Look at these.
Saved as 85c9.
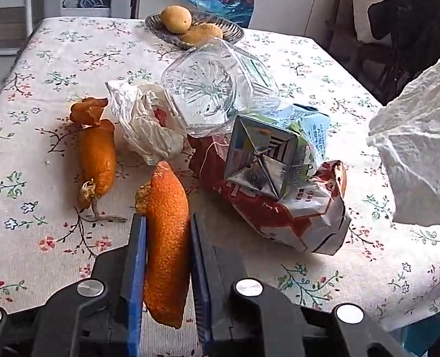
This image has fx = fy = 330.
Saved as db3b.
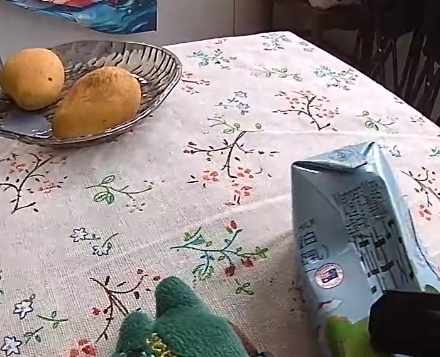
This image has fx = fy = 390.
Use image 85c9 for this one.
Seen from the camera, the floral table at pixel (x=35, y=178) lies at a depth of nine inches.
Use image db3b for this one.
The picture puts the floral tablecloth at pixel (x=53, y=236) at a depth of seven inches.
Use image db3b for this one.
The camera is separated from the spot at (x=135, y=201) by seven inches.
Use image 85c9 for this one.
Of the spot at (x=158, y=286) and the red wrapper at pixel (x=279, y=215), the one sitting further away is the red wrapper at pixel (x=279, y=215).
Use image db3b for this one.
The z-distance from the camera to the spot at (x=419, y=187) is nine inches.
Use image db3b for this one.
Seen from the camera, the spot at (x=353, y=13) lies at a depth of forty-two inches.
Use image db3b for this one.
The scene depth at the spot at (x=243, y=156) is nine inches.
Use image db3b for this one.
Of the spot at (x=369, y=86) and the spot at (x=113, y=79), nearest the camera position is the spot at (x=113, y=79).
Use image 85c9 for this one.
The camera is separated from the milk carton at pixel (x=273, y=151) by eight inches.
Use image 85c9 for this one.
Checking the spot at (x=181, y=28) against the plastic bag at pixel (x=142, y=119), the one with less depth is the plastic bag at pixel (x=142, y=119).
